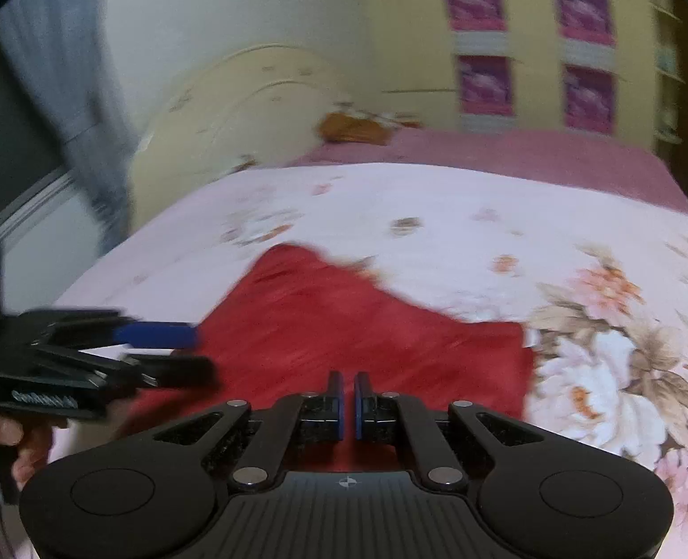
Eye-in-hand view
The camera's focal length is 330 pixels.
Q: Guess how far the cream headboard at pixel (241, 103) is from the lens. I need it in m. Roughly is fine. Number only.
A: 1.19
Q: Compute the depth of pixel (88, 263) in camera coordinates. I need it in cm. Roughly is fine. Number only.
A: 85
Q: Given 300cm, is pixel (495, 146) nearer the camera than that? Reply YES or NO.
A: YES.
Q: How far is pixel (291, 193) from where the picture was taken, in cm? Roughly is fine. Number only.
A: 59
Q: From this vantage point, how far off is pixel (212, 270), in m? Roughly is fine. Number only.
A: 0.44
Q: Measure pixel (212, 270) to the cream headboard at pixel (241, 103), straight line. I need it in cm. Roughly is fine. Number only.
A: 106
